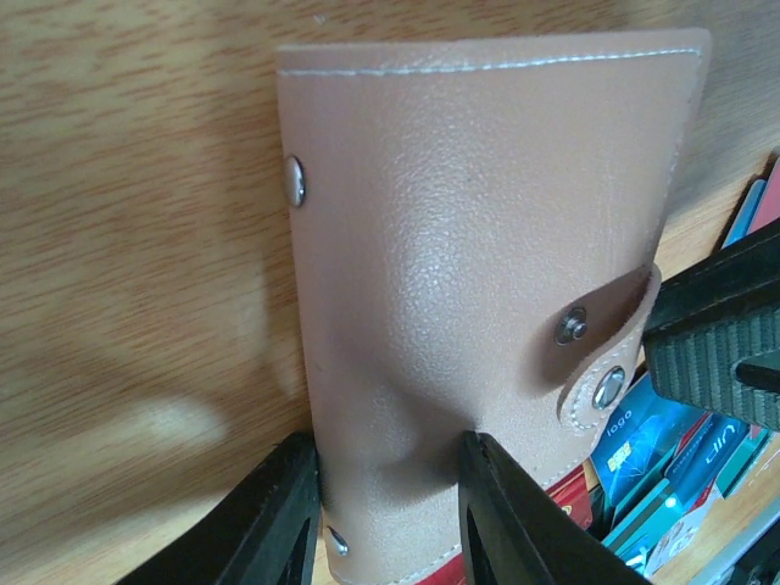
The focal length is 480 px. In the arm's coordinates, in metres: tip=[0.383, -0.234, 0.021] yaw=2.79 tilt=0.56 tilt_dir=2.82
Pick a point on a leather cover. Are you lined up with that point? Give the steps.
Leather cover: pixel (489, 177)
Spot straight below the gripper: (389, 457)
Gap right in the image ≈ 0.010 m
Gap up in the image ≈ 0.057 m
Image right, in the arm's axes = (cos(yaw), sin(yaw)) = (cos(2.79), sin(2.79)) = (-0.939, 0.344)
Image up, in the arm's axes = (-sin(yaw), cos(yaw)) = (-0.344, -0.939)
Move = gap right × image right + gap up × image up = 0.010 × (-0.939, 0.344) + 0.057 × (-0.344, -0.939) = (-0.029, -0.050) m
Goal = tip + move = (0.383, -0.234) + (-0.029, -0.050) = (0.354, -0.284) m
Distance to move = √((-0.029)² + (-0.050)²) = 0.058 m
Lined up (within 0.02 m)? 0.058 ≥ 0.02, so no
